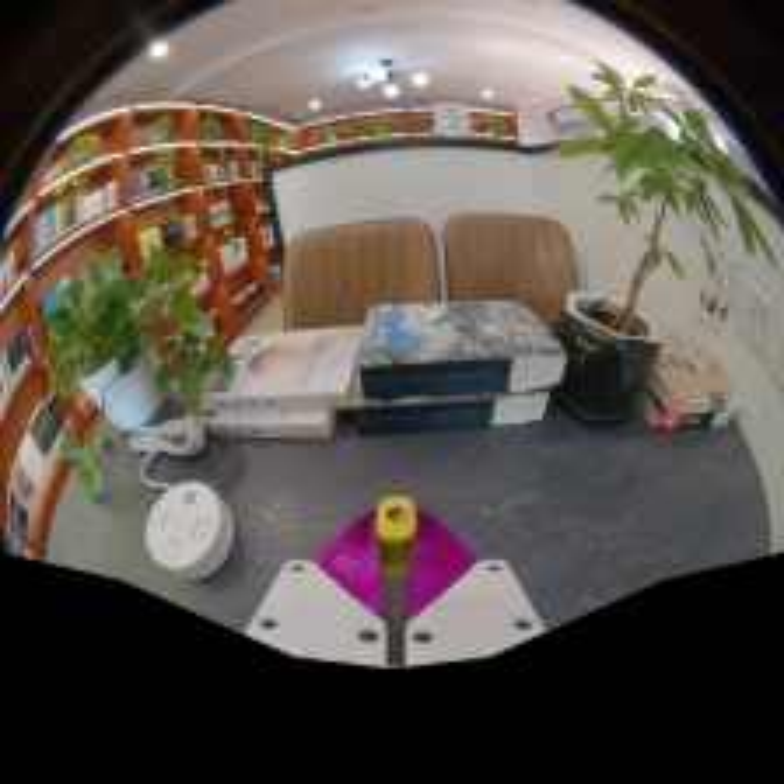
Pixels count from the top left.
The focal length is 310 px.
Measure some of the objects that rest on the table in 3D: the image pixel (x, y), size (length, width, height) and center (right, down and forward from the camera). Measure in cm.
- white round power strip: [190, 530]; [10.0, 9.4, 3.1]; [-19.1, 13.4, 22.1] cm

